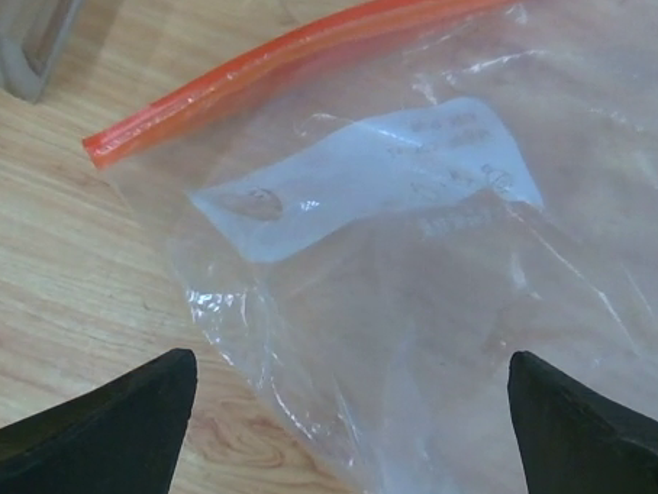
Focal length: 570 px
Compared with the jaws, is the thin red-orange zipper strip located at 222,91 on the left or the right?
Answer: Left, that's it.
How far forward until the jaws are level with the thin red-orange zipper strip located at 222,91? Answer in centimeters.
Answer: It's 10.9 centimetres.
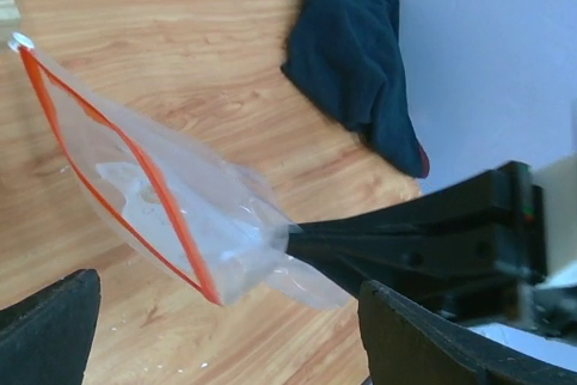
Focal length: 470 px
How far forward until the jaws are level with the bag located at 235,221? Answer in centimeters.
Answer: It's 7.7 centimetres.
